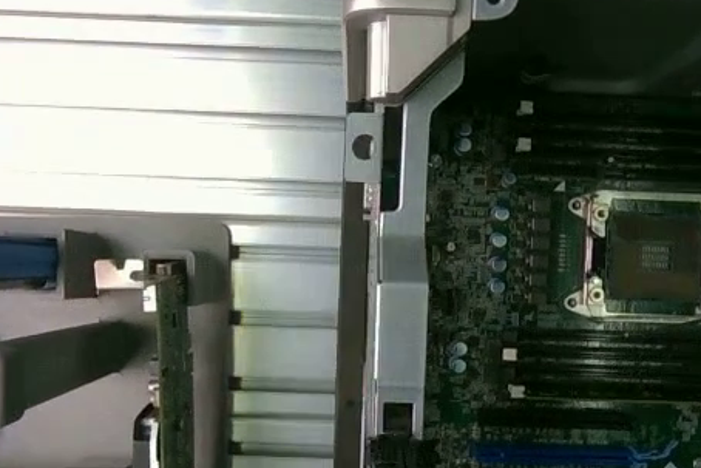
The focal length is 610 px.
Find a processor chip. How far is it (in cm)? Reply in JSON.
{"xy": [656, 250], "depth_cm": 35.0}
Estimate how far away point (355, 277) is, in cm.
35.0
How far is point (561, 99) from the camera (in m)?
0.345
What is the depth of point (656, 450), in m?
0.346
